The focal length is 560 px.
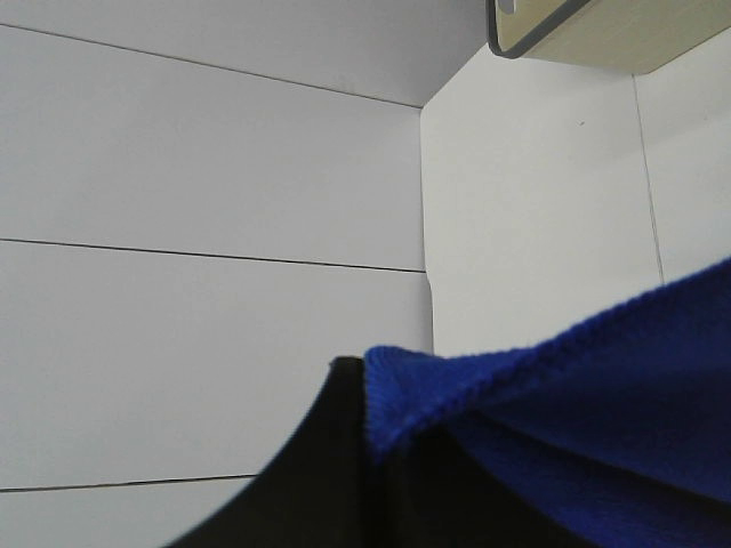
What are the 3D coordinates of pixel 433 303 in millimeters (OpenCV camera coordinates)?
(151, 116, 1207)

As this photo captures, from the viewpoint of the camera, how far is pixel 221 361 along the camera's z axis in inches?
40.67

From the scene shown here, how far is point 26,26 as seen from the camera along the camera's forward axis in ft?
3.353

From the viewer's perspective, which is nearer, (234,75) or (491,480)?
(491,480)

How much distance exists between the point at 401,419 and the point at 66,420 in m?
0.984

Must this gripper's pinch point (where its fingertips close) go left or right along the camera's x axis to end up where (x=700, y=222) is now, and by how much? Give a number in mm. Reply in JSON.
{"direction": "right", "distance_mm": 385}

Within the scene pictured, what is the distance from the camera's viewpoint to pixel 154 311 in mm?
1007

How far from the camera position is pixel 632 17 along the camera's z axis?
2.033ft

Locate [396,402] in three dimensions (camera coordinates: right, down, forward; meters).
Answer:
(0.006, 0.026, 0.095)

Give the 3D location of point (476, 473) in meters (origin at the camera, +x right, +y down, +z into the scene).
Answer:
(0.015, 0.030, 0.076)

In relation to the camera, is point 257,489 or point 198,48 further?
point 198,48

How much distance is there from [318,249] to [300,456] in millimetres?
1084

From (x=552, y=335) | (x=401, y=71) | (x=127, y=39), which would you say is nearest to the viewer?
(x=552, y=335)

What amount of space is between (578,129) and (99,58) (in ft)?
2.807

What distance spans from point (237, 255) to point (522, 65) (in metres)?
0.624

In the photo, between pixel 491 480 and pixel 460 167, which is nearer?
pixel 491 480

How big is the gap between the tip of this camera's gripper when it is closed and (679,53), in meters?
0.732

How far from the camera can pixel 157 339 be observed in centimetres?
99.7

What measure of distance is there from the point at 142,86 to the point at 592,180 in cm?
82.0

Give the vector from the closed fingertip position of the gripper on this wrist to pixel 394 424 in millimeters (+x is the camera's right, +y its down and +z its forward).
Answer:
(5, -4, -32)

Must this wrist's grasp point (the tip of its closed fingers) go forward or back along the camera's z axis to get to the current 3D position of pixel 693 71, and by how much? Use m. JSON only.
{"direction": "forward", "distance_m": 0.552}

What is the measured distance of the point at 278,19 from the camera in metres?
1.211

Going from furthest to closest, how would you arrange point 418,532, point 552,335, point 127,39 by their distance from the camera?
point 127,39 > point 552,335 > point 418,532

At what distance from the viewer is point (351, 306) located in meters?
1.161

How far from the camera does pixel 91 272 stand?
978 millimetres

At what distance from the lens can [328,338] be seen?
112.7 centimetres

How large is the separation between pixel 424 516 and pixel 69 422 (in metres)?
1.005
